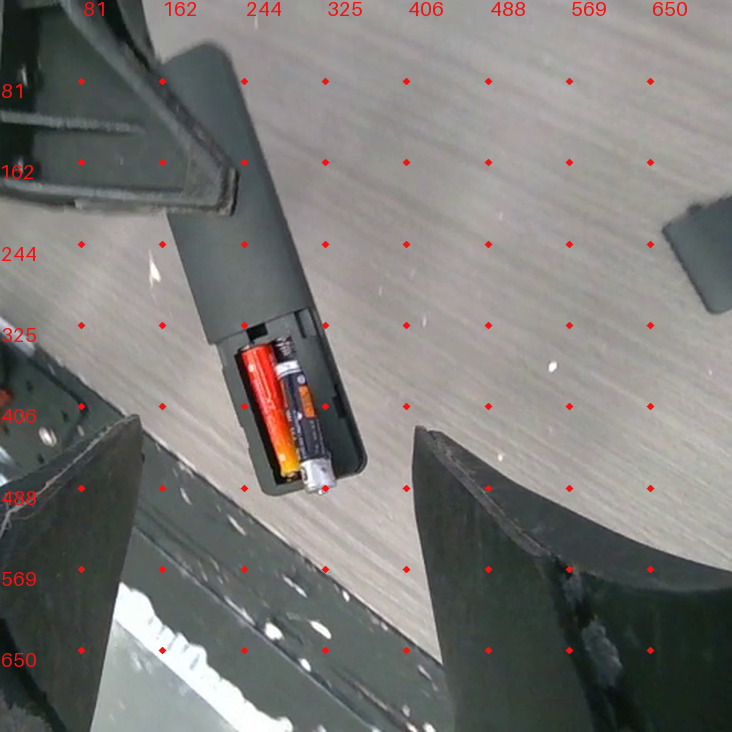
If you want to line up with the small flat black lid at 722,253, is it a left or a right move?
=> right
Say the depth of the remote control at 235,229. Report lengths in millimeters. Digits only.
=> 214
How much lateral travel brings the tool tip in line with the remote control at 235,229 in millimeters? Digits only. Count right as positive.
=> -14
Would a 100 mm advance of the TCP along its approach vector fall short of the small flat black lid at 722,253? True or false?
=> True.
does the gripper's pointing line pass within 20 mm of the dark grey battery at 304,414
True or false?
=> False.
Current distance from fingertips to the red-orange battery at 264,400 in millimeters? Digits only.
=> 68
